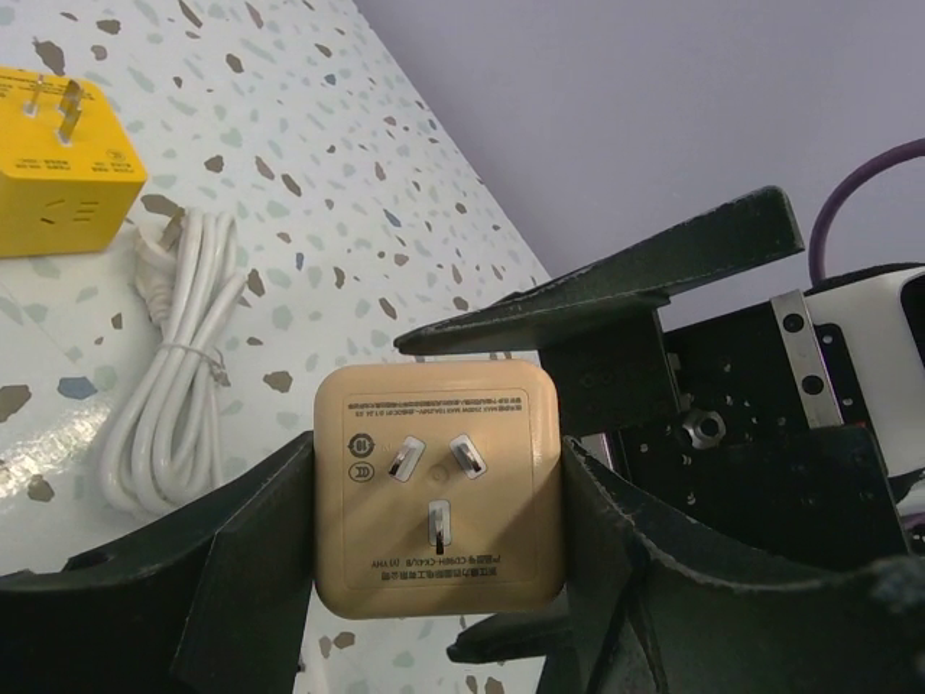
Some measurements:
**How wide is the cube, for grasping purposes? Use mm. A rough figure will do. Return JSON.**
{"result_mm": 53}

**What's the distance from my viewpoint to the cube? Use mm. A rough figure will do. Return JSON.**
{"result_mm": 121}

